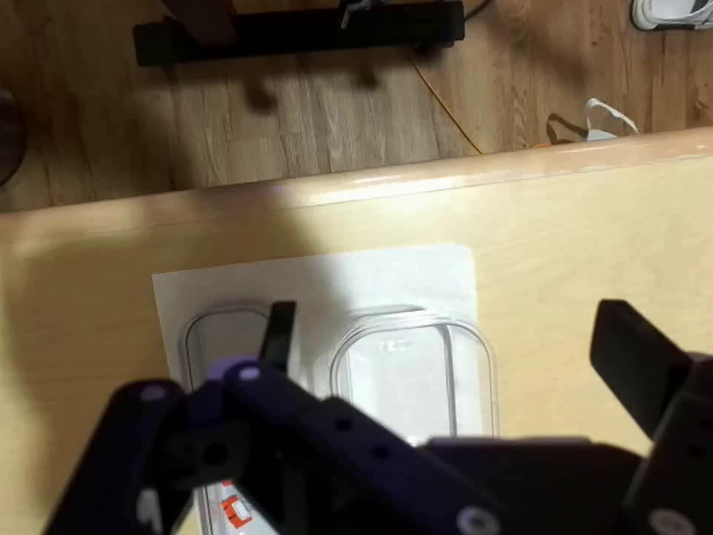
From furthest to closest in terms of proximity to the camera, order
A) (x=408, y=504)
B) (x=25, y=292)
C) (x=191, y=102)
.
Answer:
1. (x=191, y=102)
2. (x=25, y=292)
3. (x=408, y=504)

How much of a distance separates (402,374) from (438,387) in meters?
0.036

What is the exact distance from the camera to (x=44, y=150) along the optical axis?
1.162 meters

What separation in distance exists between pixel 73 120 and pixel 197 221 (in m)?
0.885

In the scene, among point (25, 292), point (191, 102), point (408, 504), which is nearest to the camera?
point (408, 504)

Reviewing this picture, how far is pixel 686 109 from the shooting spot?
1.298 meters

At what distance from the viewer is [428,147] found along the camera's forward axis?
49.21 inches

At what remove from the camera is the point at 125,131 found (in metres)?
1.173

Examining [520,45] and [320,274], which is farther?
[520,45]

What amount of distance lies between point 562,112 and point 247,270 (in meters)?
1.044

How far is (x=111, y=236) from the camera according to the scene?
1.505 ft

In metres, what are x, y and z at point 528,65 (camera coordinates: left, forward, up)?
(-0.388, 1.238, 0.457)

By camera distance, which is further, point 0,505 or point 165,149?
point 165,149

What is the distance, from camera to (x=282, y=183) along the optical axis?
0.470 m

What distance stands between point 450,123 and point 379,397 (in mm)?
890

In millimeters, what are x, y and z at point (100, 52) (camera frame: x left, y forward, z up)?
(541, 1144, 455)

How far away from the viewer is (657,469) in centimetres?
8.0

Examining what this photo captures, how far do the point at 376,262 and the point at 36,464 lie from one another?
356mm

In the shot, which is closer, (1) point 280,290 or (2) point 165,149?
(1) point 280,290

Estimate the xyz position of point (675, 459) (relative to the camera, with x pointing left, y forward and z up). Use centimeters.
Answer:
(-4.8, 8.3, -2.9)

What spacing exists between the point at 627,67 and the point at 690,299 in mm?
954

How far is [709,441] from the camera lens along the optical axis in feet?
0.290

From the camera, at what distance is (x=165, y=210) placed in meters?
0.460
